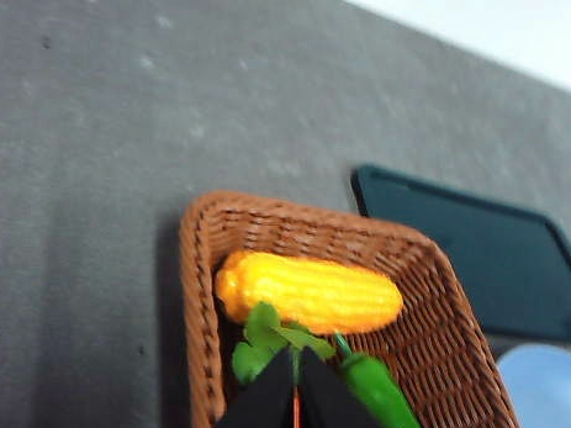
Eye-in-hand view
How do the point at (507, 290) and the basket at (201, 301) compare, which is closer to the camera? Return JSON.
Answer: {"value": "basket at (201, 301)"}
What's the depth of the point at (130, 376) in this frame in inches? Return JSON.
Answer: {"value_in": 12.1}
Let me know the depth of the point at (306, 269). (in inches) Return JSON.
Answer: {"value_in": 13.0}
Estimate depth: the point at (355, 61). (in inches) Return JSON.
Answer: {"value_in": 26.5}
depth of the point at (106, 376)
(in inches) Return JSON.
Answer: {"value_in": 11.9}
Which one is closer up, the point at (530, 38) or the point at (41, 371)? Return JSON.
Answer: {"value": "point at (41, 371)"}
